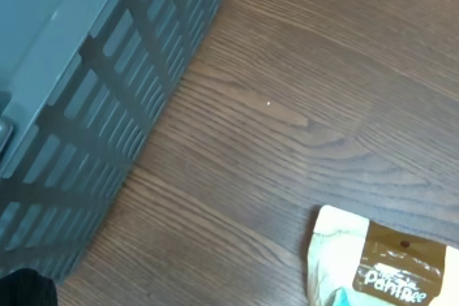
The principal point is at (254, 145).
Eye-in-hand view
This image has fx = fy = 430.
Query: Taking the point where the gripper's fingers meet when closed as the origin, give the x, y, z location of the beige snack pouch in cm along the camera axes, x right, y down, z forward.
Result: 12.5, 7.5, 25.9
